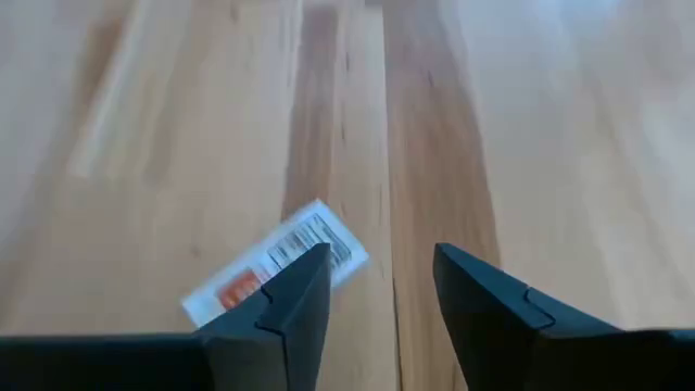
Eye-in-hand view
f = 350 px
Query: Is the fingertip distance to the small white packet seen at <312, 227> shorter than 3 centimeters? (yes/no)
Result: no
